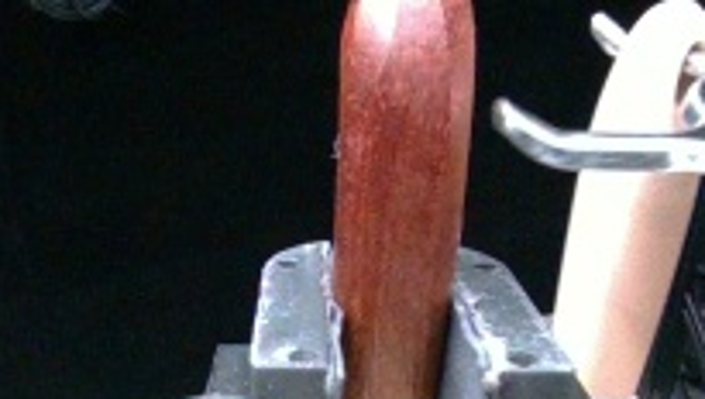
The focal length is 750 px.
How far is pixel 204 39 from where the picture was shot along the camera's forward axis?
39.08 inches

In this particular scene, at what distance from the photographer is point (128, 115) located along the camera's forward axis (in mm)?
994

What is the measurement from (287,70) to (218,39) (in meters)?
0.109

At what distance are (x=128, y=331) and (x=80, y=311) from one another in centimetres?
8.3

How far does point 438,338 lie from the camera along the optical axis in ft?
0.286

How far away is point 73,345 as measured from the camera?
3.611ft

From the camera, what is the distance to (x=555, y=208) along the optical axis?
1.383 m

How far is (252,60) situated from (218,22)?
2.82 inches

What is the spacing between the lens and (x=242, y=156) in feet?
3.561

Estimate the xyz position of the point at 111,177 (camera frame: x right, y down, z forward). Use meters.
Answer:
(-0.334, -0.031, 1.021)

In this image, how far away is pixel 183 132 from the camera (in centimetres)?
103.5

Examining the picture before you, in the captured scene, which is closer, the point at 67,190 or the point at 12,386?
the point at 67,190

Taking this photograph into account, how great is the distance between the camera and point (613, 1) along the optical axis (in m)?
1.226

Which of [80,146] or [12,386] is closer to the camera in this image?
[80,146]

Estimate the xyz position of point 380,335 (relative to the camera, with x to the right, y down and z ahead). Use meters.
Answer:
(0.003, 0.016, 0.085)

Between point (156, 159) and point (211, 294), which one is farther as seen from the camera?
point (211, 294)

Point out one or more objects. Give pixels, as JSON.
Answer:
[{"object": "hook", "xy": [610, 146]}]

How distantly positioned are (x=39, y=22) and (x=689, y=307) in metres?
1.224
